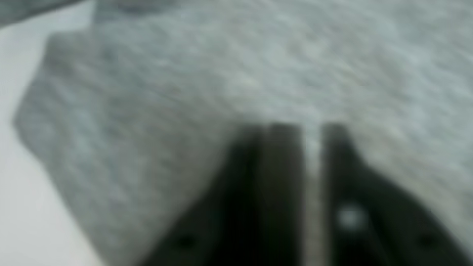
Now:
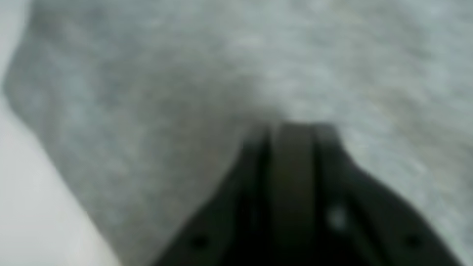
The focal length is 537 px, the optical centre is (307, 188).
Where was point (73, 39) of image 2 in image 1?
[83, 76]
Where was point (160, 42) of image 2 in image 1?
[165, 80]
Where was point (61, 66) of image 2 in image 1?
[71, 99]
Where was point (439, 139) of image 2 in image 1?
[418, 174]
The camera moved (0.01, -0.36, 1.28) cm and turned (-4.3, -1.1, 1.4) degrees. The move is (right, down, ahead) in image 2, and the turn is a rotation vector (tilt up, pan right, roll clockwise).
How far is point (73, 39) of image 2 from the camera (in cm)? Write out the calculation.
Match in image 1: (83, 76)
Lens distortion: small
Without the rotation = (83, 76) rotated by (4.3, 1.1, -1.4) degrees = (88, 40)
Parallax in x = 88 - 73 = 15 px
Pixels from centre = 88 - 307 = -219 px
Depth = (focal length · move right - pixels from centre · move ahead) / parallax = (537 · 0.01 - (-219) · 1.28) / 15 = (5.37 - (-280.32)) / 15 = 285.69 / 15 = 19.0 cm
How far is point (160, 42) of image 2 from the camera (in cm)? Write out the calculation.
Match in image 1: (165, 80)
Lens distortion: small
Without the rotation = (165, 80) rotated by (4.3, 1.1, -1.4) degrees = (170, 41)
Parallax in x = 170 - 160 = 10 px
Pixels from centre = 170 - 307 = -137 px
Depth = (focal length · move right - pixels from centre · move ahead) / parallax = (537 · 0.01 - (-137) · 1.28) / 10 = (5.37 - (-175.36)) / 10 = 180.73 / 10 = 18.1 cm
